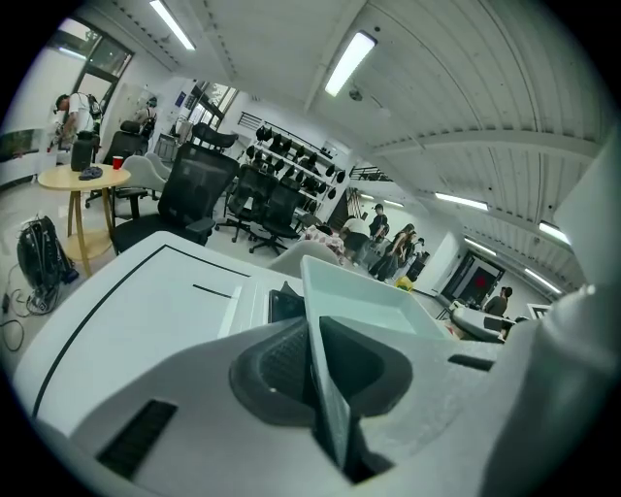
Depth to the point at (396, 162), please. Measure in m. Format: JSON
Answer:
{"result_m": 3.1}
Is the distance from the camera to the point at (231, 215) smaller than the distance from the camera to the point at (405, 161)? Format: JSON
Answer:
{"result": true}
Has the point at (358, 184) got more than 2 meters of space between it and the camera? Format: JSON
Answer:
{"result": true}
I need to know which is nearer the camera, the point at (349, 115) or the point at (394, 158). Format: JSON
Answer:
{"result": "point at (349, 115)"}
